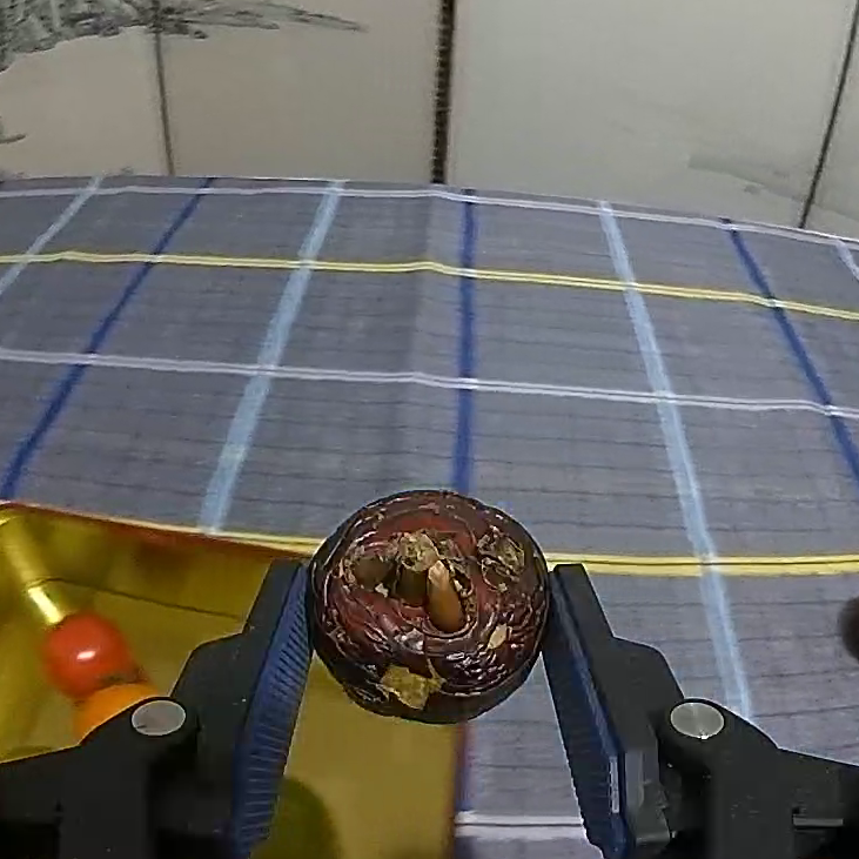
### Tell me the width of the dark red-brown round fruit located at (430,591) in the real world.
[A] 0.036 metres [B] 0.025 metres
[A]

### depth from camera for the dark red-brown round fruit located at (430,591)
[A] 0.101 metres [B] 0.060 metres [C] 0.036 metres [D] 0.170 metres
[A]

